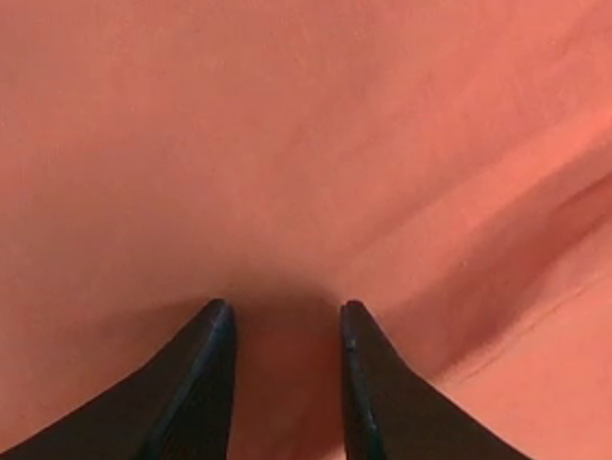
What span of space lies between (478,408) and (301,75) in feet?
0.27

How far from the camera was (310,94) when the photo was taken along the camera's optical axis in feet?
0.45

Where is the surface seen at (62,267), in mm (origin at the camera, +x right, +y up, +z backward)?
(-39, -6, -137)

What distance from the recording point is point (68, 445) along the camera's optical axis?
0.09 m

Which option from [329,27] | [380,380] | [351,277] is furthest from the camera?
[351,277]

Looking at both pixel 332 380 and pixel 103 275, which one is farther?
pixel 332 380

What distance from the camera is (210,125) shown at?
133 millimetres

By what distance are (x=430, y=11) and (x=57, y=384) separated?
0.09m

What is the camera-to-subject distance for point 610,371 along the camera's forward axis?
0.18 meters

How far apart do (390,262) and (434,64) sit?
3.7cm

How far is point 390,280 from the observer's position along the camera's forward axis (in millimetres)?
157

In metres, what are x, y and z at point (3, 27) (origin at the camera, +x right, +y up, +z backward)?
(-0.042, 0.028, -0.119)

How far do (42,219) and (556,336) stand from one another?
0.340 feet

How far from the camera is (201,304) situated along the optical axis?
0.15 m

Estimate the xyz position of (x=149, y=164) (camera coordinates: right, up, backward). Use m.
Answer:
(-0.024, 0.010, -0.133)

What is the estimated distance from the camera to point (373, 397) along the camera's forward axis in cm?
9.8

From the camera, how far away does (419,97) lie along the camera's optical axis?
0.466ft

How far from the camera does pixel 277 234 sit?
0.14 metres

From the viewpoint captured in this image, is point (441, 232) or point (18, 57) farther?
point (441, 232)

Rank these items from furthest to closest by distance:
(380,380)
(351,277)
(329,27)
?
(351,277), (329,27), (380,380)

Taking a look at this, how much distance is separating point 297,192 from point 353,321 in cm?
2.5

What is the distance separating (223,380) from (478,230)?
0.06m

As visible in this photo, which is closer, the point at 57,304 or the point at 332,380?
the point at 57,304
